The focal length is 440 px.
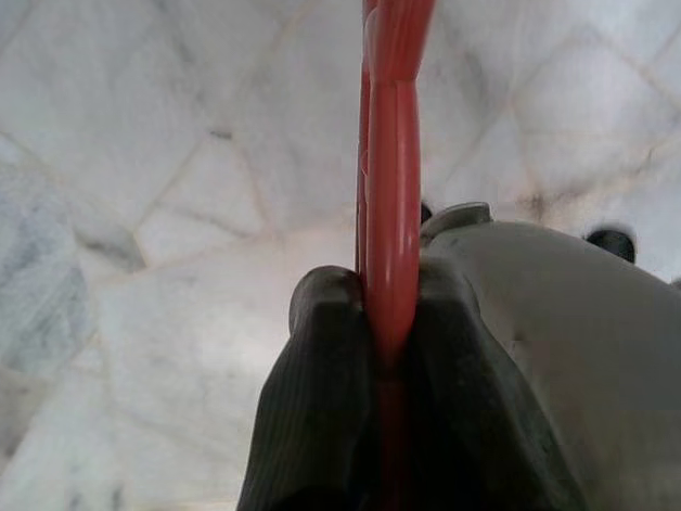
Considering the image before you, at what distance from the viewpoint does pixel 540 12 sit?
566 millimetres

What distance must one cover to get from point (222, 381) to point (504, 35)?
63.3 centimetres

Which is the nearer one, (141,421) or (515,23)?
(515,23)

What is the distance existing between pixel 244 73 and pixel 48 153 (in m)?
0.325

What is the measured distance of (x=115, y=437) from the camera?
2.315 ft

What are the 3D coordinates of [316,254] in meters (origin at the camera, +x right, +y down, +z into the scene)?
(-0.035, -0.001, 0.628)

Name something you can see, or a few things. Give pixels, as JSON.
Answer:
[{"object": "red hanger", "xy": [395, 124]}]

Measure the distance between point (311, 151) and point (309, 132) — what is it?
0.025m

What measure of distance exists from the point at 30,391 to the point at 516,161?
2.686ft

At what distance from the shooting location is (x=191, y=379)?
0.680m

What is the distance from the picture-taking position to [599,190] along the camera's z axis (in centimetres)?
58.0

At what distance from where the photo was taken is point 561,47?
568 mm

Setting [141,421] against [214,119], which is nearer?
[214,119]

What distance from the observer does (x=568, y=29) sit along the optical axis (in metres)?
0.565

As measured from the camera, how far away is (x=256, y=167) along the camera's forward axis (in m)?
0.625

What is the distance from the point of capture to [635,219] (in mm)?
580

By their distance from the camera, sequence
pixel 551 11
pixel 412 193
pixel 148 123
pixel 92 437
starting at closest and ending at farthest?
pixel 412 193 → pixel 551 11 → pixel 148 123 → pixel 92 437

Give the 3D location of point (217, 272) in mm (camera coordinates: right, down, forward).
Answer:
(-182, 26, 652)
